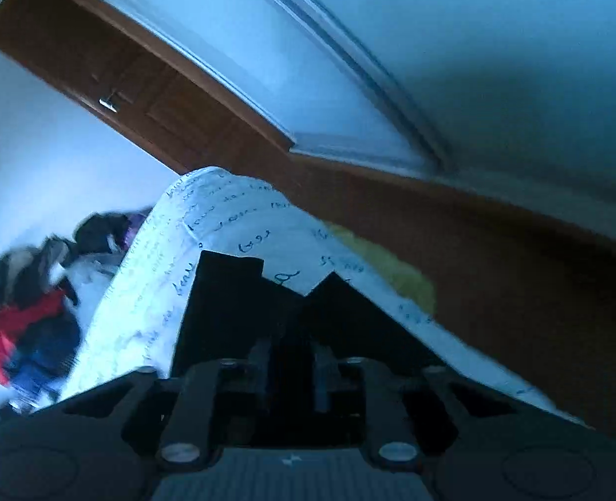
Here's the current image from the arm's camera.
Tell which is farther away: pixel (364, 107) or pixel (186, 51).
pixel (186, 51)
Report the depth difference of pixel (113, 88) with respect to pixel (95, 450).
about 1.898 m
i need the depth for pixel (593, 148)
about 0.385 m
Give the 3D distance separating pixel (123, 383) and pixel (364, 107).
about 0.806 m
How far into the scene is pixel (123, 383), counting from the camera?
about 0.075 m
